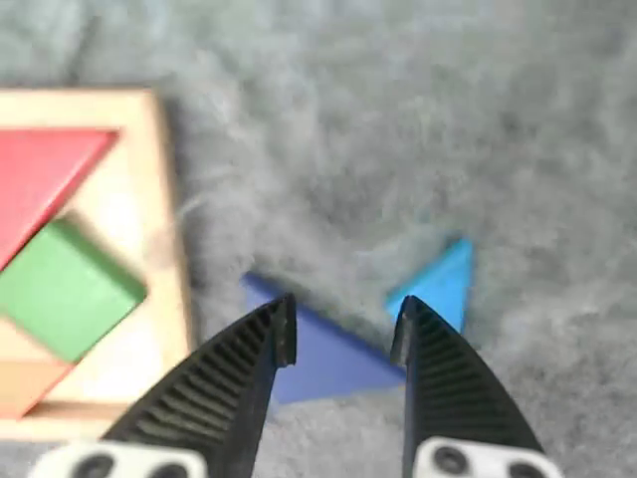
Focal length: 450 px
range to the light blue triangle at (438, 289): 14.5 centimetres
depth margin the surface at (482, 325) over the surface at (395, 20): 3.2 centimetres
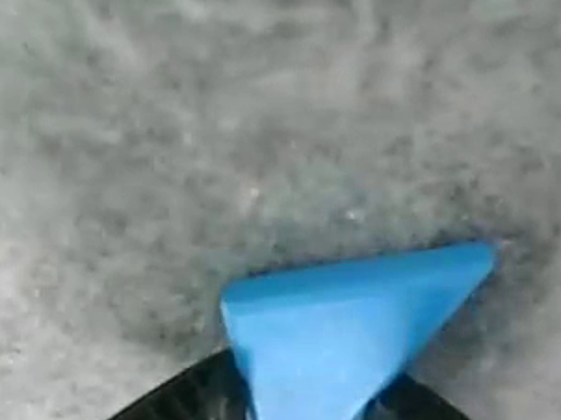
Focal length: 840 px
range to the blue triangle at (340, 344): 10.3 centimetres
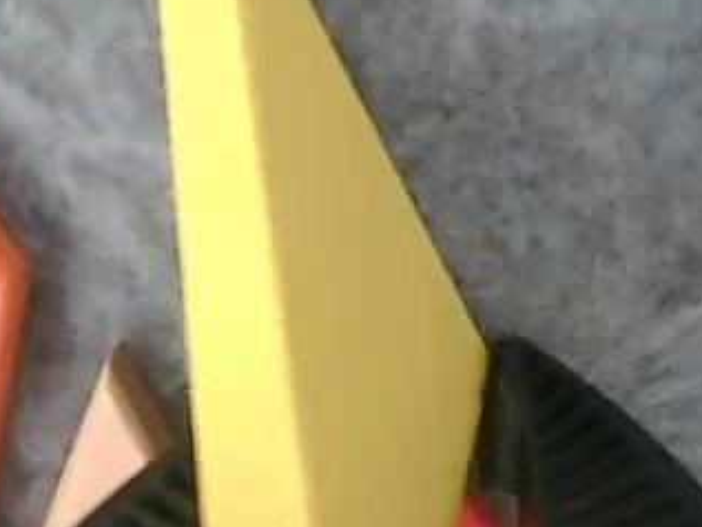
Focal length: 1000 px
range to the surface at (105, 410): 11.9 centimetres
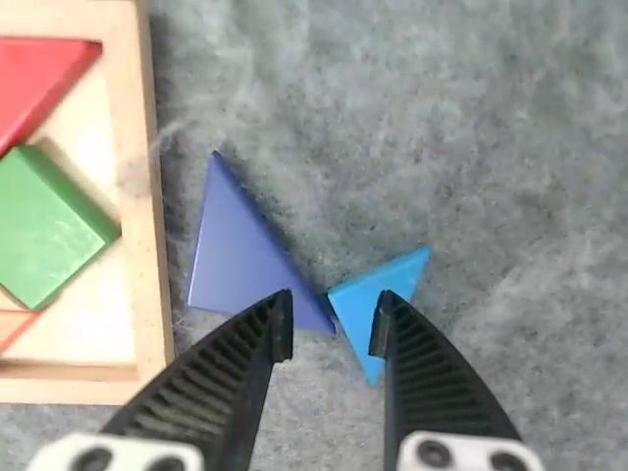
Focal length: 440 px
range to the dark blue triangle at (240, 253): 13.5 centimetres
